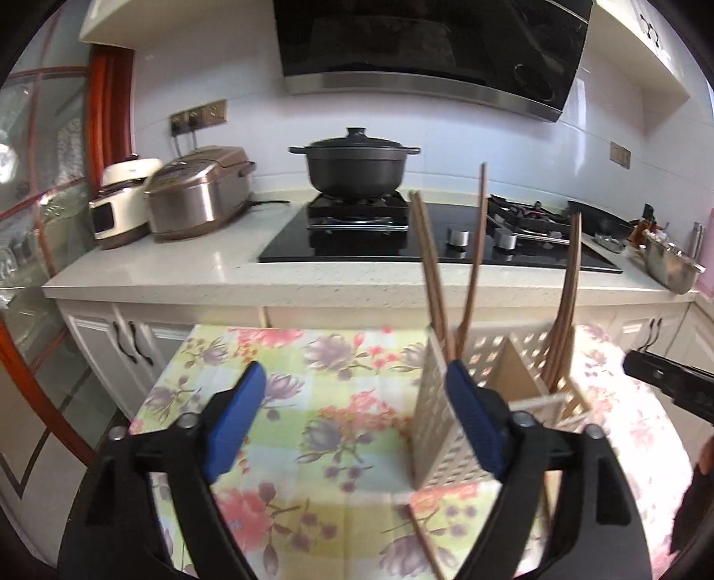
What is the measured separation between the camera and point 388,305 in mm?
384

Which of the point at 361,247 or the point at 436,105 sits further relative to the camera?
the point at 436,105

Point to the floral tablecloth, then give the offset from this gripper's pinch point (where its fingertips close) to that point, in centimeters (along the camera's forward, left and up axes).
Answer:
(312, 402), offset (18.0, 5.2, -9.6)

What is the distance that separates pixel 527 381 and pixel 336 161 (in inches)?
19.26

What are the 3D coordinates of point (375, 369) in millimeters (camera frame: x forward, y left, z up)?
(360, -26, -102)

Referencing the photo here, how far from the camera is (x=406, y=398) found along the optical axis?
0.32 metres

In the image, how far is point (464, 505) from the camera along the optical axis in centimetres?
18.8

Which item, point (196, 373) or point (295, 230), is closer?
point (196, 373)

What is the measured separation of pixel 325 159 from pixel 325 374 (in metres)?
0.41

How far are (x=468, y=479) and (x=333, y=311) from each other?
0.965 ft

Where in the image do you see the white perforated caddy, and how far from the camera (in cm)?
[430,423], 18.6 cm

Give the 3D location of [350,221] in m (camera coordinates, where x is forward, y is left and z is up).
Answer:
(0.559, 0.010, 0.150)

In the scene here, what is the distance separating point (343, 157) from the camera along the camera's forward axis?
485 millimetres

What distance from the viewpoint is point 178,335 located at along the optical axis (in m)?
0.46

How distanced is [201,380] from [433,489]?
32.2 cm

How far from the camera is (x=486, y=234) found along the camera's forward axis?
21.85 inches

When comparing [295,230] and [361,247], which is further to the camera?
[295,230]

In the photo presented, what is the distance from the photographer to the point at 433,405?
0.586 ft

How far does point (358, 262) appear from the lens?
0.43 m
